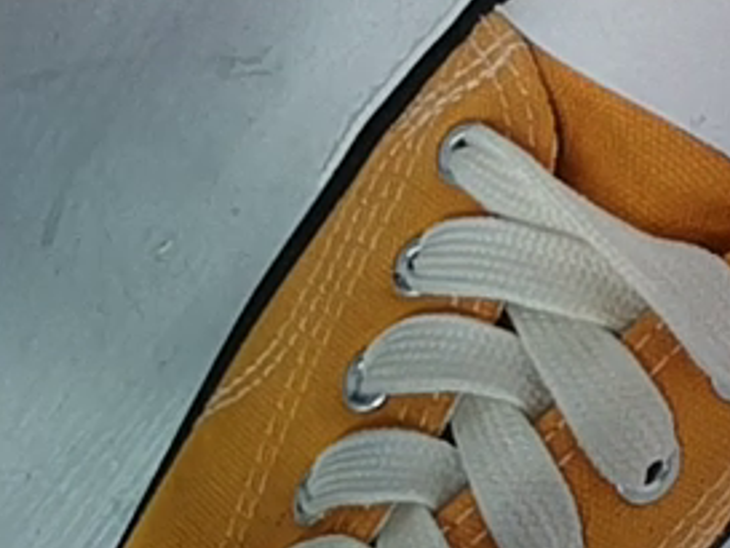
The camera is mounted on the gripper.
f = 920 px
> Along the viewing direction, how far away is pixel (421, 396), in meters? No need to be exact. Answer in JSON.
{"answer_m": 0.12}
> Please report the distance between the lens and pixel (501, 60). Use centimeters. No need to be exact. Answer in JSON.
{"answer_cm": 13}
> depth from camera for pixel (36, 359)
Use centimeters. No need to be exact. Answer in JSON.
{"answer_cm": 19}
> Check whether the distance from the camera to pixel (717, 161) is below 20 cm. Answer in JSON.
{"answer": true}
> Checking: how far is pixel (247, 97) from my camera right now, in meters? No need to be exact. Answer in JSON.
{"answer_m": 0.18}
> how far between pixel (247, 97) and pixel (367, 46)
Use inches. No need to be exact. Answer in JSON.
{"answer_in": 1}
